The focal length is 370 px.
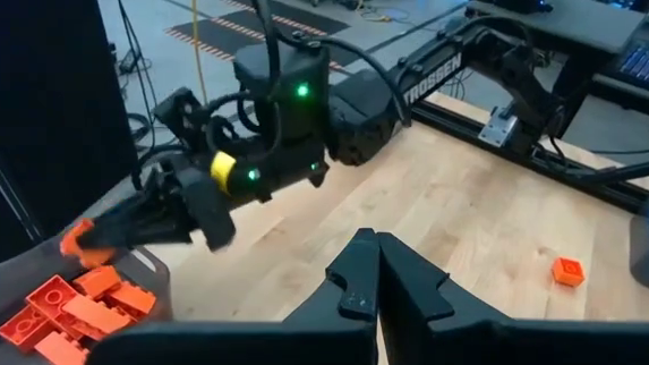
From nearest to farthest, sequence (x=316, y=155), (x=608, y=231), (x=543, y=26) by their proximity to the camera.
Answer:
(x=316, y=155)
(x=608, y=231)
(x=543, y=26)

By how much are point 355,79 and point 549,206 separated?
48.0 centimetres

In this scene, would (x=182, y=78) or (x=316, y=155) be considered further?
(x=182, y=78)

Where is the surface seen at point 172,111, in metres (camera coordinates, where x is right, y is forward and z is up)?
(-0.122, 0.302, 0.057)

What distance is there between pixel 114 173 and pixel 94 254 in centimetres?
161.2

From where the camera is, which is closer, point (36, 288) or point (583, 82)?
point (36, 288)

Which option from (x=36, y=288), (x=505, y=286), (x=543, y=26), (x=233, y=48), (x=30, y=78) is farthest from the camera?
(x=233, y=48)

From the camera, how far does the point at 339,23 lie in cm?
397.6

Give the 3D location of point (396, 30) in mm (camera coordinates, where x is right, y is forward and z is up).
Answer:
(801, 4026, 1676)

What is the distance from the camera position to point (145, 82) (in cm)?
260.0

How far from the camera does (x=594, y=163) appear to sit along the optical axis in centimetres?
75.0

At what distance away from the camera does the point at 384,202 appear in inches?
24.26

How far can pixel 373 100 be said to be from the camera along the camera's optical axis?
0.38 m

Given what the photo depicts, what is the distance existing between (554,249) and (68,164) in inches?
65.72

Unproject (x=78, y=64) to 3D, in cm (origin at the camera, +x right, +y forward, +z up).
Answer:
(-91.7, 140.4, 44.2)

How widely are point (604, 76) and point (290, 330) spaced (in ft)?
4.32

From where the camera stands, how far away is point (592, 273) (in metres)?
0.54

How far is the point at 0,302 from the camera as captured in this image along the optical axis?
380 mm

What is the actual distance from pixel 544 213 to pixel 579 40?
2.230 ft

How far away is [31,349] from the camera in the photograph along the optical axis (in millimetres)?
375

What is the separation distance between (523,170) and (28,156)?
1580 millimetres

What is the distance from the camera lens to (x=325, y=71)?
30.9cm

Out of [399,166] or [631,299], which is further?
[399,166]
